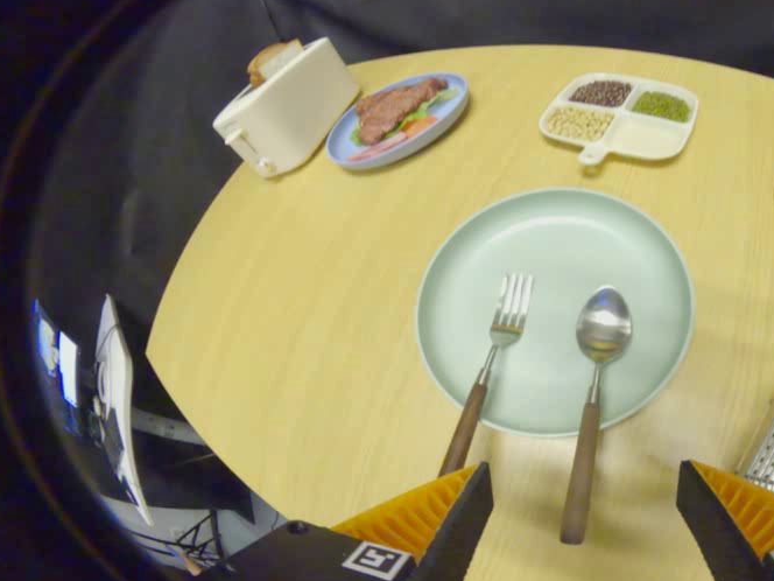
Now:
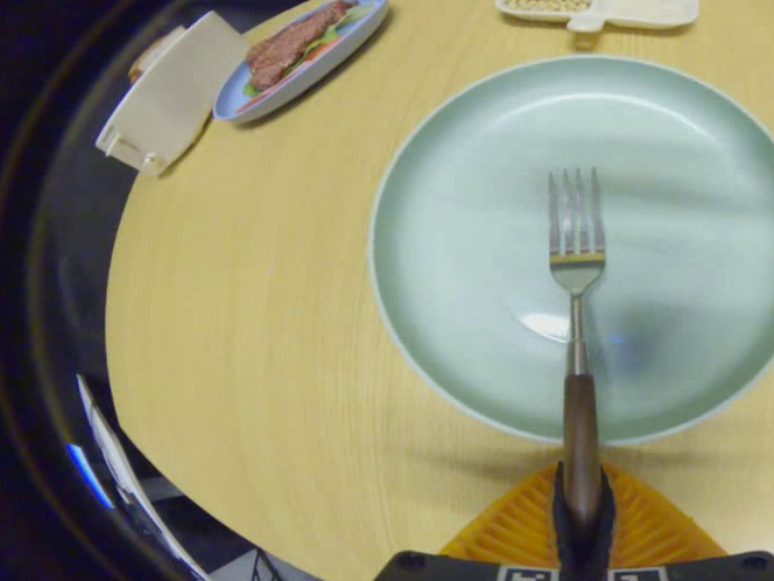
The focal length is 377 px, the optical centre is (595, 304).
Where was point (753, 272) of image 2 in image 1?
[644, 357]
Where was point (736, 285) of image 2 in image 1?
[628, 363]
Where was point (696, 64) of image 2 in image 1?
[667, 196]
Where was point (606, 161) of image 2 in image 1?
[571, 270]
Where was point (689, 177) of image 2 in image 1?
[621, 288]
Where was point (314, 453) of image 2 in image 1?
[330, 408]
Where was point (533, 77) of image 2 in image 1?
[540, 203]
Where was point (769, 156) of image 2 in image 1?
[680, 278]
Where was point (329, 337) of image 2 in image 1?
[371, 339]
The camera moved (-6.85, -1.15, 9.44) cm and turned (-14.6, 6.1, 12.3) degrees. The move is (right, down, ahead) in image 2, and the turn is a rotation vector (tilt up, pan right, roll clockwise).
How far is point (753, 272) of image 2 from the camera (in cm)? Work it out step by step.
In image 1: (644, 357)
Lens distortion: too large to triangulate
Depth ≈ 16.9 cm
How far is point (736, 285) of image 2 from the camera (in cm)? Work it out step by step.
In image 1: (628, 363)
Lens distortion: too large to triangulate
Depth ≈ 16.9 cm
